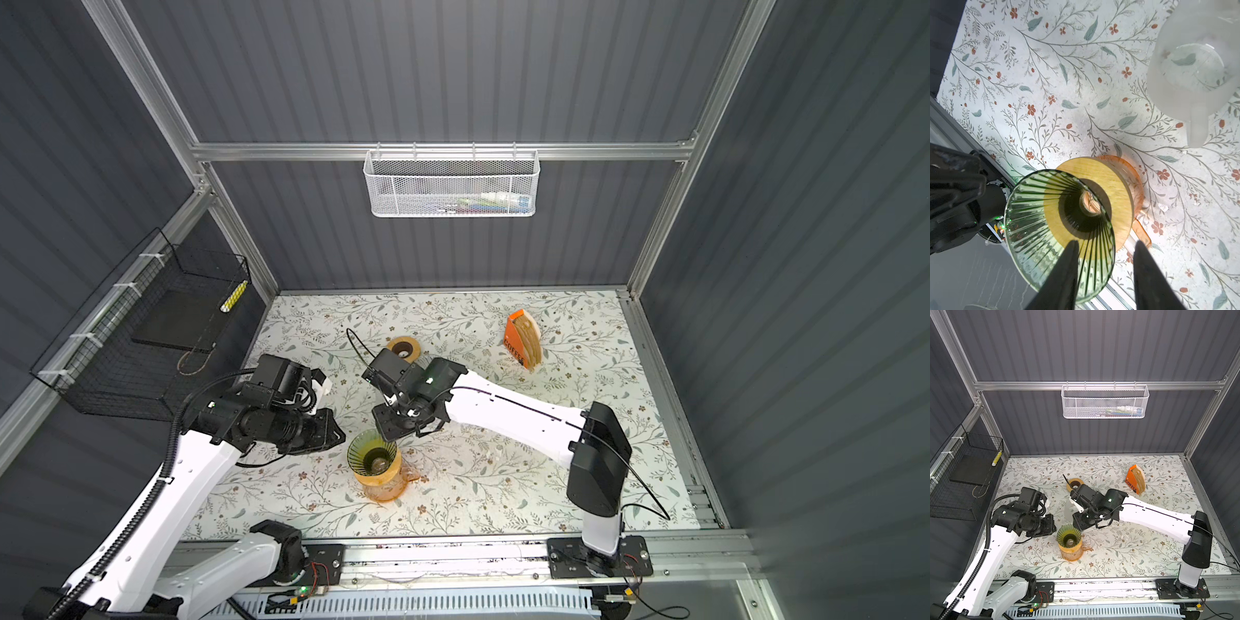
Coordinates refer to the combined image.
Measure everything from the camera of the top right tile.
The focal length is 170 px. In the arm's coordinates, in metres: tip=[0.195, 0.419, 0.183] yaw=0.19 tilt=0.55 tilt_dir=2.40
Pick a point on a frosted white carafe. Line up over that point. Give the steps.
Frosted white carafe: at (1199, 67)
Spot straight below the gripper: (1131, 206)
Error right in the image ≈ 0.069 m
Error up in the image ≈ 0.146 m
Image right, in the arm's axes = (cos(yaw), sin(yaw)) = (cos(0.19), sin(0.19)) = (0.982, 0.189)
Image up, in the arm's axes = (-sin(yaw), cos(yaw)) = (-0.189, 0.982)
Move = error right * image right + error up * image up = 0.069 * (0.982, 0.189) + 0.146 * (-0.189, 0.982) = (0.040, 0.156) m
New position = tip + move = (0.195, 0.419) + (0.040, 0.156) = (0.235, 0.575) m
Length of the move = sqrt(0.040^2 + 0.156^2) = 0.161 m
Lined up to begin with (within 0.02 m)? 0.161 >= 0.02, so no
